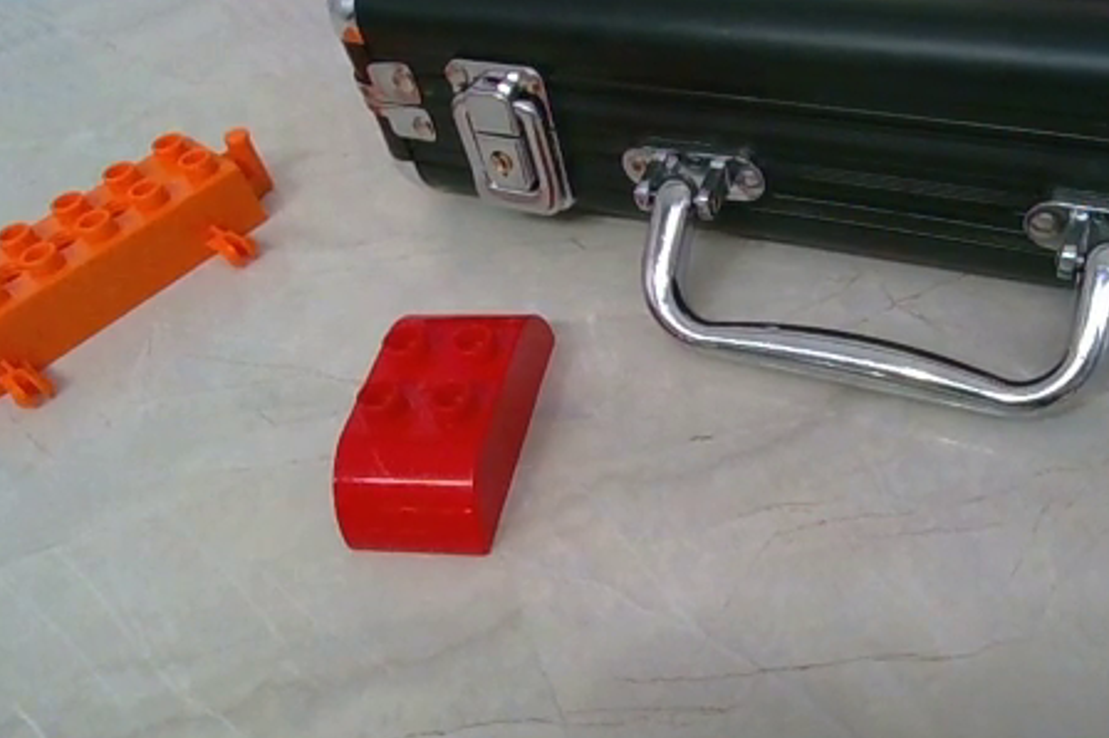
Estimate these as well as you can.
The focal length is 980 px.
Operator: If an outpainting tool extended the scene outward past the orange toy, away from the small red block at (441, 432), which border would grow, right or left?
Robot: left
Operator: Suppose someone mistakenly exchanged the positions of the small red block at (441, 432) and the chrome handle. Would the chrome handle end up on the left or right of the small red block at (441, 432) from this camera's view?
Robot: left
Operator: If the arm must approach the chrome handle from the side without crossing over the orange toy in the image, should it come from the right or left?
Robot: right
